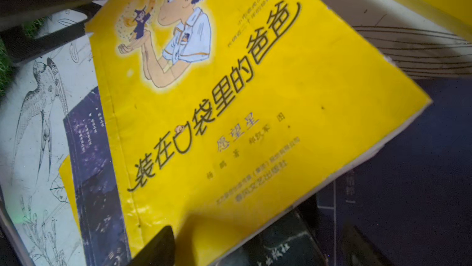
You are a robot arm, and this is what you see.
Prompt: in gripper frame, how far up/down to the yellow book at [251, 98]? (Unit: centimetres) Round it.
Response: up 5 cm

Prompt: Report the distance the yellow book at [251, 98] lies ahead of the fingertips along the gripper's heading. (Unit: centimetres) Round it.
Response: 3 cm

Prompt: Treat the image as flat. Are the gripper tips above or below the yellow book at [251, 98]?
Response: below

